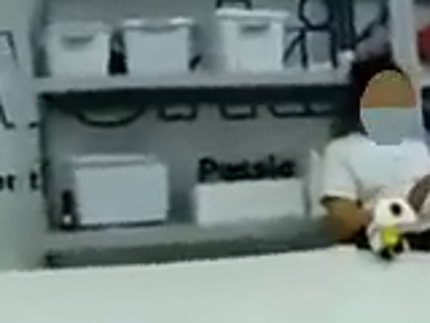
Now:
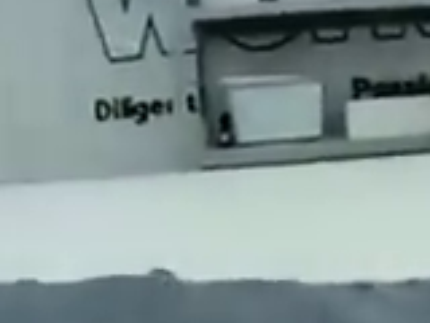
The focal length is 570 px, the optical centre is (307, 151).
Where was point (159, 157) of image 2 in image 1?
[0, 237]
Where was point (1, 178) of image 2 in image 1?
out of view
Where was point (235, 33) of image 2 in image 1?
[81, 107]
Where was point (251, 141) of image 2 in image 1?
[94, 223]
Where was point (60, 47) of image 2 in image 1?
out of view
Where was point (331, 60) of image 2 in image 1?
[178, 139]
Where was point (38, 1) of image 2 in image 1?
out of view
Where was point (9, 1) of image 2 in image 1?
out of view
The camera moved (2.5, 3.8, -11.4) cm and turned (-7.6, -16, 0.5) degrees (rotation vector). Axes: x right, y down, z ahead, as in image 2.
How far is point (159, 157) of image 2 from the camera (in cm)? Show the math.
In image 1: (0, 237)
Lens distortion: too large to triangulate
Depth by eye ≈ 276.3 cm
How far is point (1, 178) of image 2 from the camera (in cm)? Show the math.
In image 1: out of view, so can't triangulate
Depth by eye ≈ 261.8 cm
